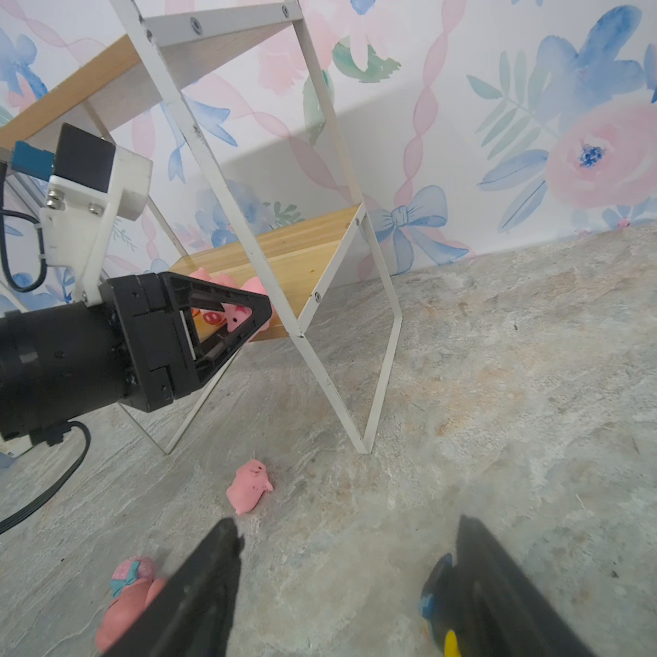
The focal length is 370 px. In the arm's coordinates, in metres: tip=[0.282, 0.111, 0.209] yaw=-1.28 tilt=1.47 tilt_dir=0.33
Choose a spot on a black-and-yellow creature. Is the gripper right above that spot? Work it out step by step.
Black-and-yellow creature: at (440, 603)
Going straight down, the gripper lands: below the picture
Offset right in the picture: about -0.007 m
Offset up in the picture: about 0.046 m
Picture right, in the arm's axes = (cos(yaw), sin(yaw)) = (cos(-1.28), sin(-1.28)) = (0.287, -0.958)
Picture up, in the arm's axes = (-sin(yaw), cos(yaw)) = (0.958, 0.287)
Move = offset right * picture right + offset up * picture up = -0.007 * (0.287, -0.958) + 0.046 * (0.958, 0.287) = (0.042, 0.020) m
Target = tip + move = (0.282, 0.111) + (0.042, 0.020) = (0.324, 0.131) m
Distance to move = sqrt(0.042^2 + 0.020^2) = 0.047 m
Lined up (within 0.02 m)? 0.047 >= 0.02, so no
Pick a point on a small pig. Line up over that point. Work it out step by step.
Small pig: at (248, 485)
Going straight down, the gripper lands: below the picture
Offset right in the picture: about -0.175 m
Offset up in the picture: about 0.170 m
Picture right, in the arm's axes = (cos(yaw), sin(yaw)) = (cos(-1.28), sin(-1.28)) = (0.287, -0.958)
Picture up, in the arm's axes = (-sin(yaw), cos(yaw)) = (0.958, 0.287)
Move = offset right * picture right + offset up * picture up = -0.175 * (0.287, -0.958) + 0.170 * (0.958, 0.287) = (0.113, 0.216) m
Target = tip + move = (0.282, 0.111) + (0.113, 0.216) = (0.395, 0.327) m
Distance to move = sqrt(0.113^2 + 0.216^2) = 0.244 m
Already lined up (within 0.02 m)? 0.244 >= 0.02, so no
